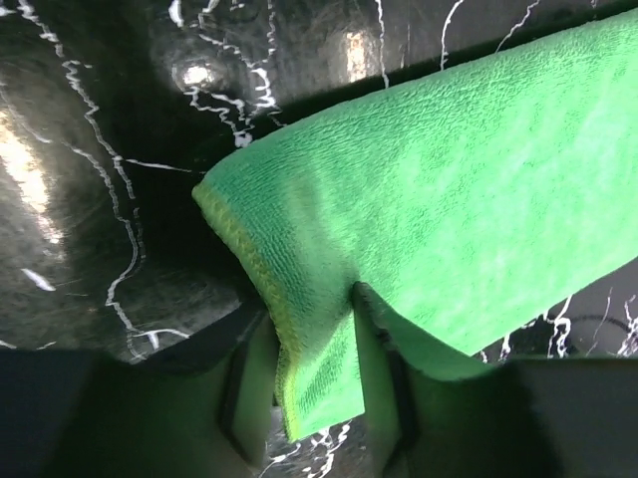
Q: Quick one: pixel (283, 410) or pixel (599, 212), which is farther out from the camera?
A: pixel (599, 212)
Q: What's the spatial distance between pixel (57, 275) and pixel (275, 170), in cm? Digits only.
A: 7.4
Q: distance from camera to pixel (275, 170), in cm? Digits only.
A: 10.9
Q: Could you check which is nearer to the camera, pixel (57, 275) or pixel (492, 298)?
A: pixel (57, 275)
